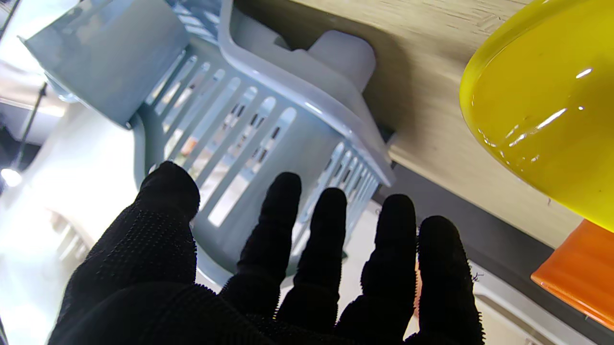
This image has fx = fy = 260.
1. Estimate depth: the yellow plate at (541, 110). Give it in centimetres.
9.1 cm
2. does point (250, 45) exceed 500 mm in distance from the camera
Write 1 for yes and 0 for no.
0
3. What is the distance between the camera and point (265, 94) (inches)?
7.9 in
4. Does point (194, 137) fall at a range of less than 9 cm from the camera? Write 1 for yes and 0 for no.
0
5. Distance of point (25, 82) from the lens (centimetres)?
226.8 cm
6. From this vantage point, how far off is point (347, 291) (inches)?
22.1 in
